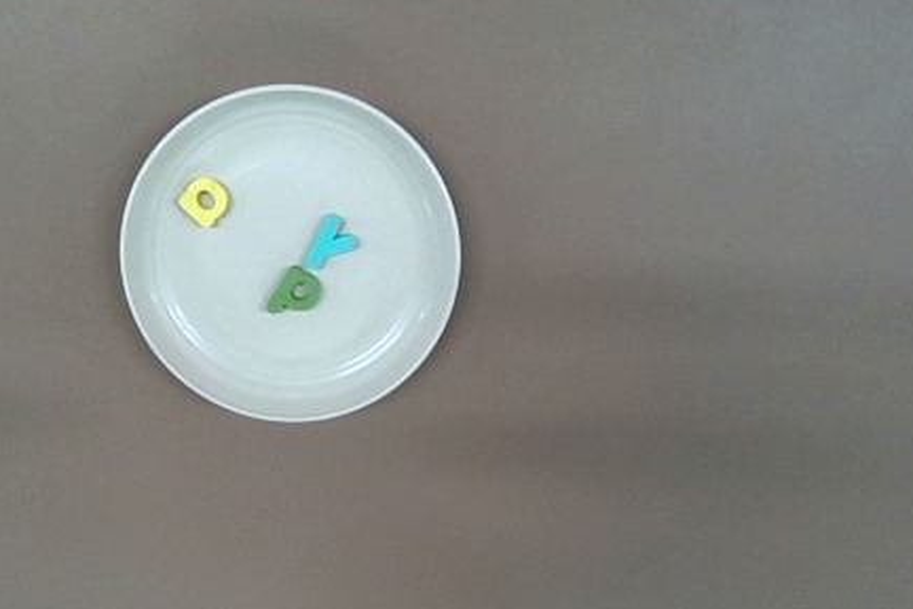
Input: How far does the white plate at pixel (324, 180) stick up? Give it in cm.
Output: 2.0
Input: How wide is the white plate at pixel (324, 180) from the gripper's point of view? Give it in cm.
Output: 19.7
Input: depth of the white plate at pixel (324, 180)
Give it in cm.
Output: 47.8
